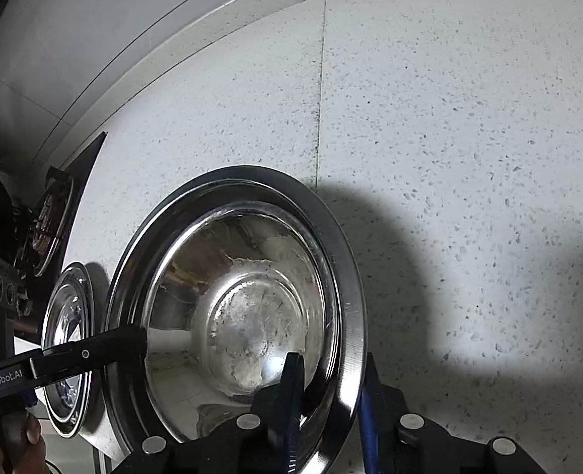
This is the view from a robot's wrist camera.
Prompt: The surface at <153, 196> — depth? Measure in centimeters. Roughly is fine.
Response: About 30 cm.

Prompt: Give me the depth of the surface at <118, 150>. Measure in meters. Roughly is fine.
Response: About 0.41 m.

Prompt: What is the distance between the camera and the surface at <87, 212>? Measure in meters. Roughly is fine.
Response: About 0.40 m.

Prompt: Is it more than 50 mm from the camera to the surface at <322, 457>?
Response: Yes.

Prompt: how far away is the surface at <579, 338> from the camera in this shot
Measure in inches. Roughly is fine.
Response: About 4 in.

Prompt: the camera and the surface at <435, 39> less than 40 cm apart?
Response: Yes.

